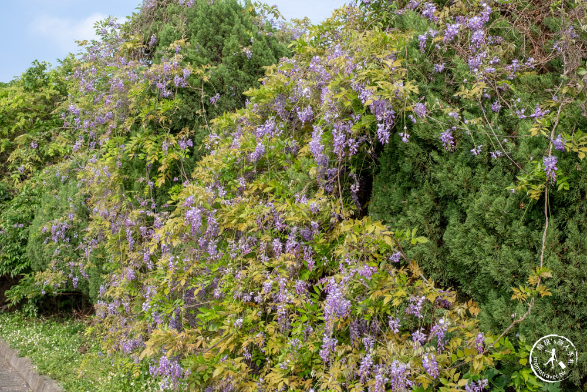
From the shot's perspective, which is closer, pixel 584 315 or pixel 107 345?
pixel 584 315

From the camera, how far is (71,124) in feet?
27.3

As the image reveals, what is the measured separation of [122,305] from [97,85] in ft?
10.9

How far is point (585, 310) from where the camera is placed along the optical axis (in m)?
2.34

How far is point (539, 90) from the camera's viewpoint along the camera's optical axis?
2.80 metres

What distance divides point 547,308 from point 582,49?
61.8 inches

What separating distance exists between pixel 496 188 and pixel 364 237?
0.81 meters

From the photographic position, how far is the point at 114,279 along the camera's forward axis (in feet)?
18.9

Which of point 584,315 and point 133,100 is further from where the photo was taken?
point 133,100

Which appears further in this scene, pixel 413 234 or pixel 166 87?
pixel 166 87

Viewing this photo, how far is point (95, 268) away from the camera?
22.2ft

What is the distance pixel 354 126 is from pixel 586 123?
50.9 inches

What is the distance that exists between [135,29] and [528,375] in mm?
6564

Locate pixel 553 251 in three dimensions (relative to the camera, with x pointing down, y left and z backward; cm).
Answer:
(28, -134, -241)

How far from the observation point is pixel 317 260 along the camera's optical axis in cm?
332

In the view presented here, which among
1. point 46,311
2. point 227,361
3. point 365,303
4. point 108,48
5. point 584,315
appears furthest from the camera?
point 46,311

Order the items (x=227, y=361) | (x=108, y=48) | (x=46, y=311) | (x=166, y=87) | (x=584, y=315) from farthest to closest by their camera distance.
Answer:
(x=46, y=311) → (x=108, y=48) → (x=166, y=87) → (x=227, y=361) → (x=584, y=315)

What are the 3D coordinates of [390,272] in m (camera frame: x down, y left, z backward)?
(0.46, -0.59, -2.83)

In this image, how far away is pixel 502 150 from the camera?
2600mm

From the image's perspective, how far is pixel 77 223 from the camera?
283 inches

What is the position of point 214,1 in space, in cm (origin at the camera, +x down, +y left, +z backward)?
(-255, 104, -615)

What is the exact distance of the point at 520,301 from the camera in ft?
7.86

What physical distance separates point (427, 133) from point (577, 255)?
40.5 inches
